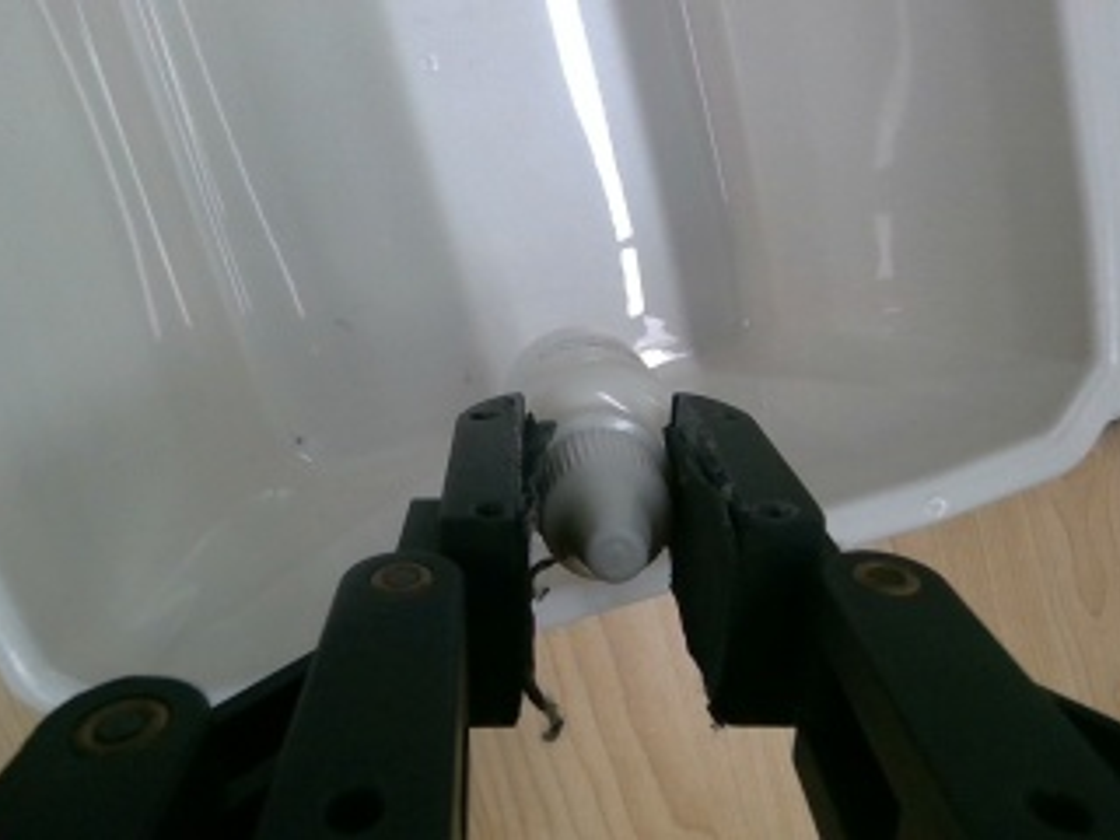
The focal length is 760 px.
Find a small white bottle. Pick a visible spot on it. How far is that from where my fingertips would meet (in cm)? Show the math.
Where the fingertips would meet: at (597, 463), depth ≈ 11.2 cm
Small white bottle: at (582, 376), depth ≈ 12.1 cm
Ahead = object depth - fingertip depth = 12.1 - 11.2 = 0.9 cm
Right of the fingertips ≈ -0.2 cm
Down from the fingertips ≈ -1.3 cm
Straight-line distance = √(ahead² + right² + down²) = √(0.9² + (-0.2)² + (-1.3)²) = 1.6 cm
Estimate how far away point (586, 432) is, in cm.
10.5
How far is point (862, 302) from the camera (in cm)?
22.8
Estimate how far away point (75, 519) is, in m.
0.131
